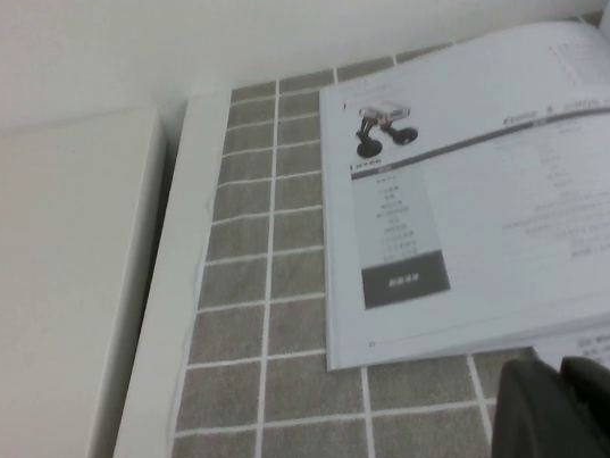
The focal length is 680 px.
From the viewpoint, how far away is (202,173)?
0.51 m

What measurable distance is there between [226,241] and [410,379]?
16.4cm

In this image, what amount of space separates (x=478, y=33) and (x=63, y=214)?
355 millimetres

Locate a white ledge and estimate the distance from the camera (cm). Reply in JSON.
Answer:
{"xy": [24, 297], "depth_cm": 43.9}

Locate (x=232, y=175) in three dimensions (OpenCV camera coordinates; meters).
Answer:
(-0.053, -0.039, 0.498)

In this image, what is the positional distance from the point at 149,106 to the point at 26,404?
0.30 metres

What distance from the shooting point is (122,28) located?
540 millimetres

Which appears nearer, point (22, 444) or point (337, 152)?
point (22, 444)

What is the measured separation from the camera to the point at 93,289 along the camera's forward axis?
1.418ft

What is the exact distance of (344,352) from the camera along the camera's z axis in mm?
343

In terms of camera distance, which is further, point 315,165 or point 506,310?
point 315,165

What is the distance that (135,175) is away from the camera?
1.749 feet

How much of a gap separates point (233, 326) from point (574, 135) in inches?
9.19

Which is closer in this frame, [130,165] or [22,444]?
[22,444]

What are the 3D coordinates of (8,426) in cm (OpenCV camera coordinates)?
(-15.4, 10.3, 35.2)

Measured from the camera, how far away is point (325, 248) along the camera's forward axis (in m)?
0.41

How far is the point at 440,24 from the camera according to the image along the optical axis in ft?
1.82

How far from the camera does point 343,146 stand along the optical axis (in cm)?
49.3
